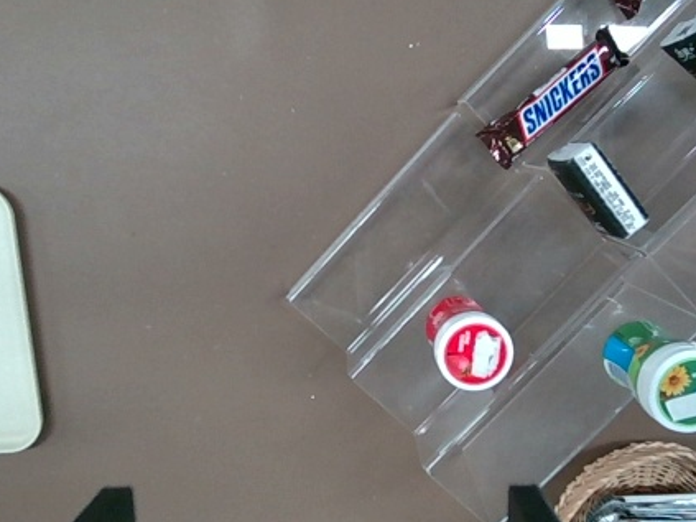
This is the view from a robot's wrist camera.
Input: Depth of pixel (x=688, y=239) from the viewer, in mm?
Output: 546 mm
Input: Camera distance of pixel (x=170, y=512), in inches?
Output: 25.2 in
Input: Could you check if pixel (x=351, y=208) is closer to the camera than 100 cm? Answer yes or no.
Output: Yes
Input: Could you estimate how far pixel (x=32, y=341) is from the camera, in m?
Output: 0.620 m
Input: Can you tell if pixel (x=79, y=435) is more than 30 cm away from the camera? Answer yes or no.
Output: Yes
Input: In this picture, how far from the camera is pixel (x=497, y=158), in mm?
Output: 516 mm
